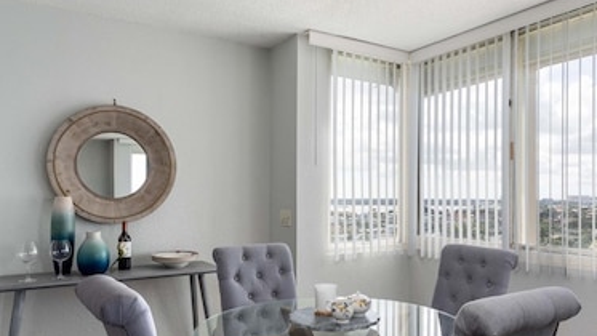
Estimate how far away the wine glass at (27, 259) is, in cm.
277.7
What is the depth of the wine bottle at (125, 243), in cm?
312.8
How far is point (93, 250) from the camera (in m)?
2.955
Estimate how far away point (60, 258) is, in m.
2.869
